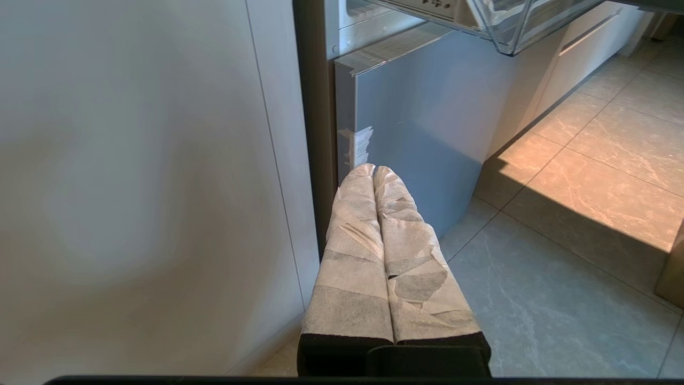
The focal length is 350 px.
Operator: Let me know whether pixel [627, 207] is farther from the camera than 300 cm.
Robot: No.
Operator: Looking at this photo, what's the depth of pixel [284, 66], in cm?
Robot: About 48.4 cm.
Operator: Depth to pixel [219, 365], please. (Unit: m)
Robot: About 0.779 m.
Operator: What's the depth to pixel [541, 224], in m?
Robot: About 1.288 m.
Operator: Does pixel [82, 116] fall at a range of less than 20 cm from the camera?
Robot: No.
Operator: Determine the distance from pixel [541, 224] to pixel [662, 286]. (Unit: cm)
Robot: About 37.6 cm.
